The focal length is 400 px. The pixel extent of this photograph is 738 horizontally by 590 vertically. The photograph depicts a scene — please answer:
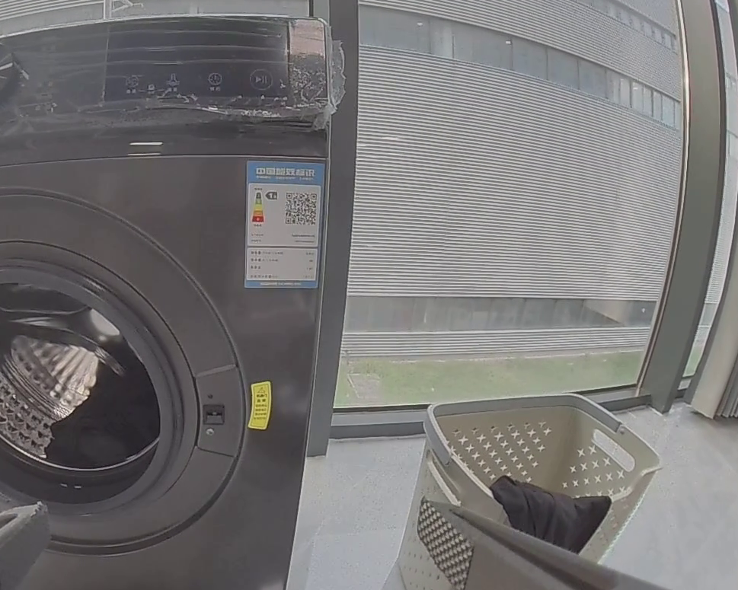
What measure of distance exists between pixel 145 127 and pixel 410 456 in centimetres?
108.9

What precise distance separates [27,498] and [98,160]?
42.1cm

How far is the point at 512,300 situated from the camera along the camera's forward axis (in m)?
1.284

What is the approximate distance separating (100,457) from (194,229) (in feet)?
1.235

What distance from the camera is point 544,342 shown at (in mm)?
1383

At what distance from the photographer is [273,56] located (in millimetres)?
295

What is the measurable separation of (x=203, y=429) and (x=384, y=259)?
2.546ft

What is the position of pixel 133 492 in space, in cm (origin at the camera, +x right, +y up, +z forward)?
(-25.4, -23.3, 36.2)

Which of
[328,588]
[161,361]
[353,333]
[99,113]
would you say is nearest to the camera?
[99,113]

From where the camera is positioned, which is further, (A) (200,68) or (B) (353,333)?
(B) (353,333)

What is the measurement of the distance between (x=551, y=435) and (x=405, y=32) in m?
0.977

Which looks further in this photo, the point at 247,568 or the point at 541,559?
the point at 247,568

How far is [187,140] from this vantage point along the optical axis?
0.286 m

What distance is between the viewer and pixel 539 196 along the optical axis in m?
1.208

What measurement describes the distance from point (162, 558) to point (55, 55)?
1.908ft

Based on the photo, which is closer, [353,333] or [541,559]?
[541,559]

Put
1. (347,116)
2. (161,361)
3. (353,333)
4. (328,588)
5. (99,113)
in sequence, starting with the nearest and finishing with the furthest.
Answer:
1. (99,113)
2. (161,361)
3. (328,588)
4. (347,116)
5. (353,333)

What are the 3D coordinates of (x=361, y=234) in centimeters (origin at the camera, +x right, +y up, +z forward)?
(-1.7, 15.5, 104.2)

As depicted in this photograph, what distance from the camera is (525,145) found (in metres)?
1.149

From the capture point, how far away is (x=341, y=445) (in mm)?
1120

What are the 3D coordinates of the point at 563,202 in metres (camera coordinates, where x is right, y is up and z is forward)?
(0.621, 0.284, 1.249)

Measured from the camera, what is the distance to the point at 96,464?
0.420 m

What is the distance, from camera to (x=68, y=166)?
0.835 feet
